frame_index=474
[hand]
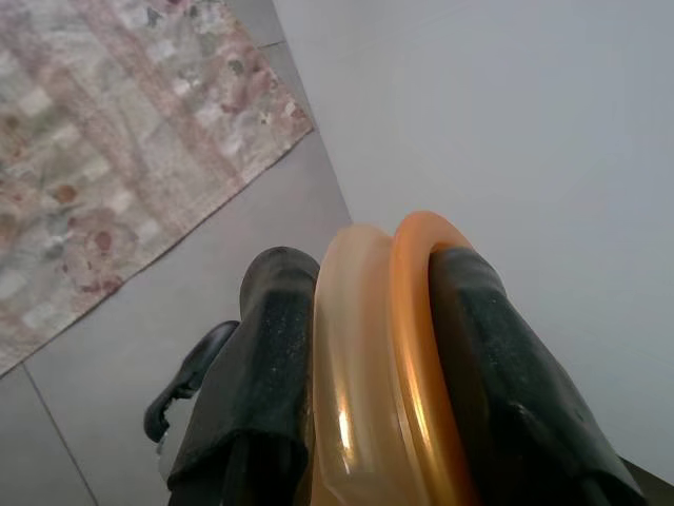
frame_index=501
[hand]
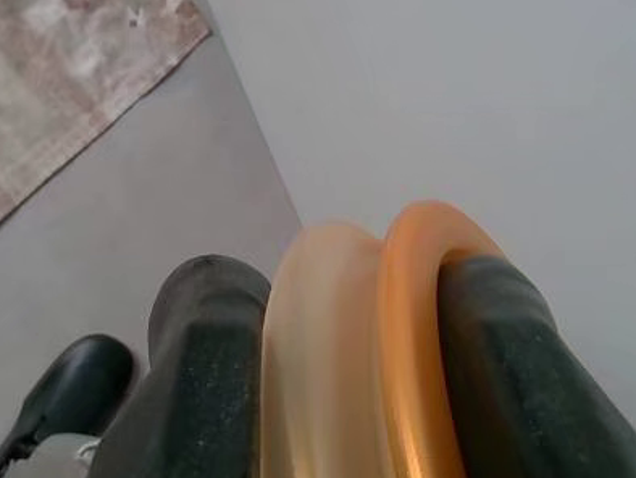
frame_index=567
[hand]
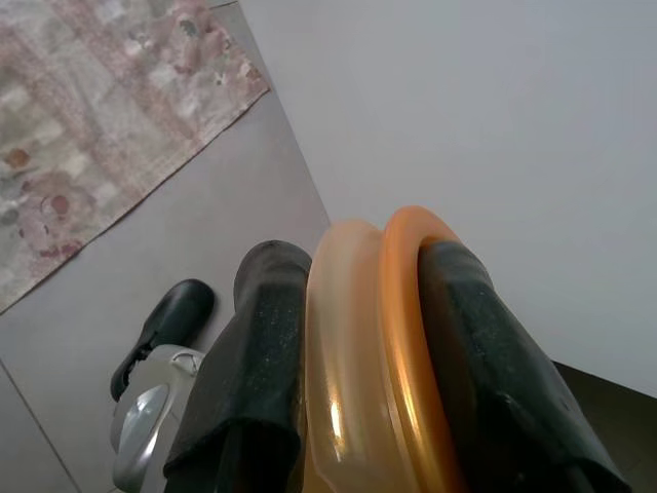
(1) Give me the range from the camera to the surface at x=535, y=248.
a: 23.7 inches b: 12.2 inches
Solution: b
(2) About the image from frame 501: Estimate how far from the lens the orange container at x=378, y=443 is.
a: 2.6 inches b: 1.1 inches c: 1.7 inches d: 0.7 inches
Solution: a
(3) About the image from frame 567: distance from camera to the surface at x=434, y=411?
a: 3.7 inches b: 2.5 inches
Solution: b
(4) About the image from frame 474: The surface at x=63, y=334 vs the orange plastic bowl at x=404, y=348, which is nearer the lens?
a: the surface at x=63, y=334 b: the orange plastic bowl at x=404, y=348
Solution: b
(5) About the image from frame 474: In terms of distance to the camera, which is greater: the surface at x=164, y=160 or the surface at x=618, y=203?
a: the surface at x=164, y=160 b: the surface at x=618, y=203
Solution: a
